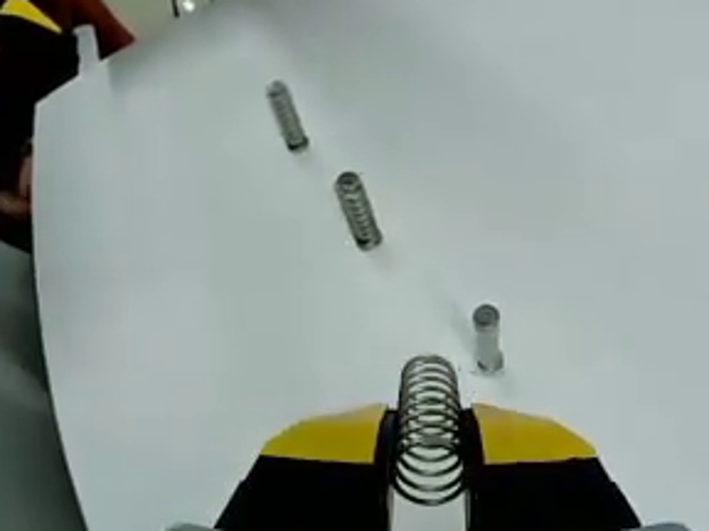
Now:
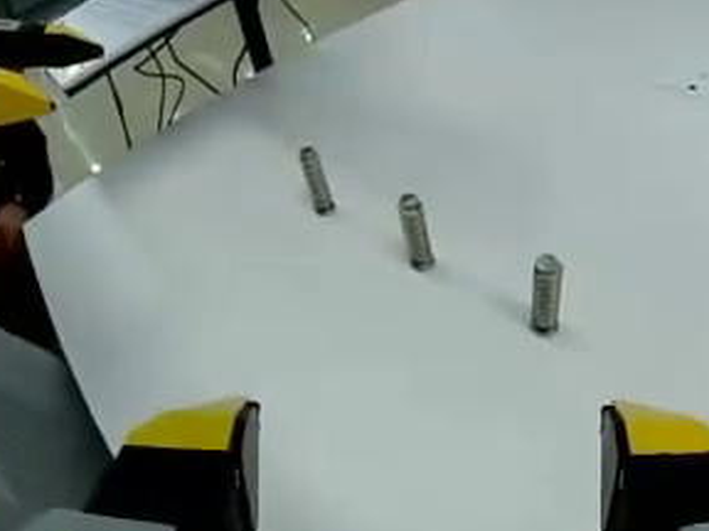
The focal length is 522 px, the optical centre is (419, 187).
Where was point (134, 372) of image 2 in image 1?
[83, 291]
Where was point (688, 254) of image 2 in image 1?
[672, 319]
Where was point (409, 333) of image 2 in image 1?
[328, 324]
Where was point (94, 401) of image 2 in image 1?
[47, 312]
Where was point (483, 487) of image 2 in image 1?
hidden
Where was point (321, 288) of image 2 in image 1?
[263, 245]
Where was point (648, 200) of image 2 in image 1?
[657, 230]
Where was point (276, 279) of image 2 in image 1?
[228, 221]
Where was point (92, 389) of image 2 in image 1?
[48, 299]
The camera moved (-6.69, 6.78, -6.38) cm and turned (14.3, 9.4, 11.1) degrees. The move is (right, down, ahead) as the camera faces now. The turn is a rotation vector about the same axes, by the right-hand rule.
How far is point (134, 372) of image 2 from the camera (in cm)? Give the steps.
Match in image 1: (83, 291)
Lens distortion: too large to triangulate
Depth ≈ 30.4 cm
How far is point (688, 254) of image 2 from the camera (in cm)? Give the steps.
Match in image 1: (672, 319)
Lens distortion: too large to triangulate
Depth ≈ 32.0 cm
